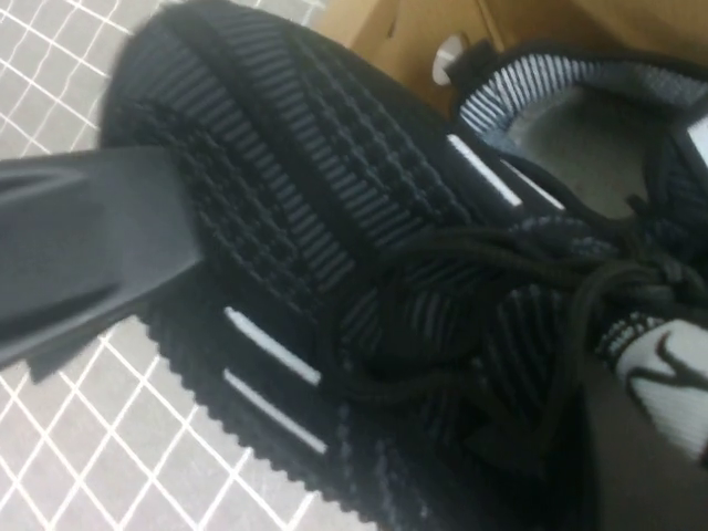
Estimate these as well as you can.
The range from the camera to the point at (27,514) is 45.9 centimeters.
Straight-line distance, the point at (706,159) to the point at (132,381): 36.7 centimeters.
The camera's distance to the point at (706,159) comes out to 20.8 centimeters.
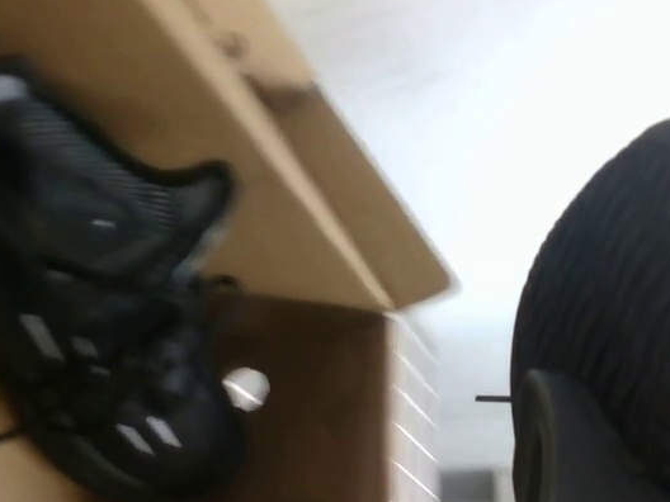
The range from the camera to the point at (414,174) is 66.9 centimeters.
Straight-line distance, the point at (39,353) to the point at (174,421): 8.3 centimeters.
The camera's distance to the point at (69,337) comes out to 26.4 centimeters.
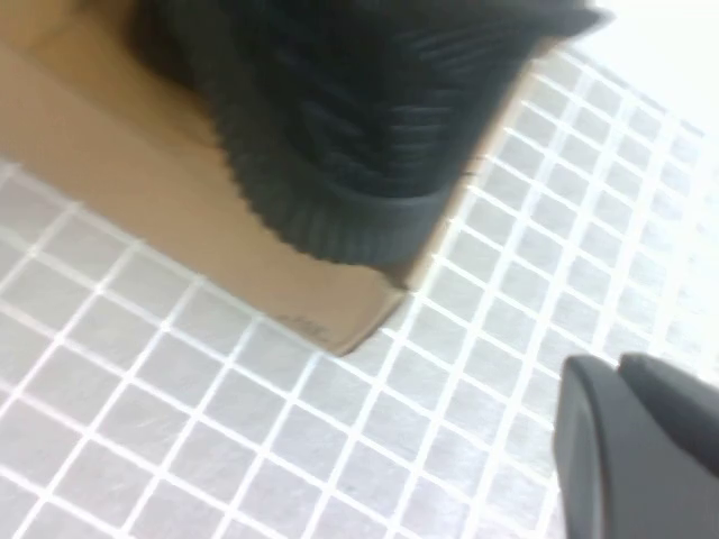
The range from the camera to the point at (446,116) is 20.1 centimeters.
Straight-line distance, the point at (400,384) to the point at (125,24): 33.7 centimeters.
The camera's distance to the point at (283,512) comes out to 41.6 centimeters.
